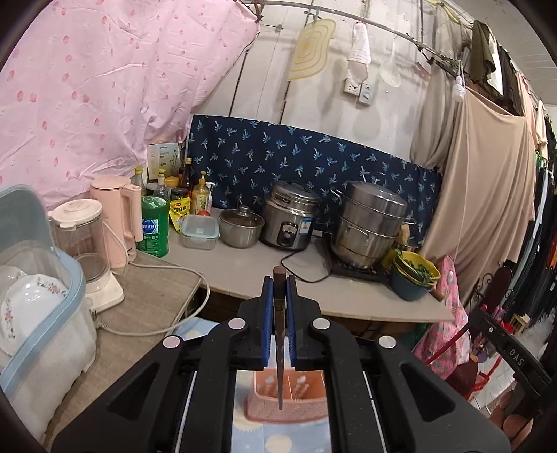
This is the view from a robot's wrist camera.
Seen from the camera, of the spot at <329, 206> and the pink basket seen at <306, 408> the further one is the spot at <329, 206>.
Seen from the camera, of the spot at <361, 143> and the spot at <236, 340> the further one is the spot at <361, 143>.
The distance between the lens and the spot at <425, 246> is 39.6 in.
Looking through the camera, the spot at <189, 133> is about 39.8 in away.
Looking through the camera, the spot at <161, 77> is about 23.9 in away.
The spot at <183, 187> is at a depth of 36.5 in.
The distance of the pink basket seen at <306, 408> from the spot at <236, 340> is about 13.1 in.
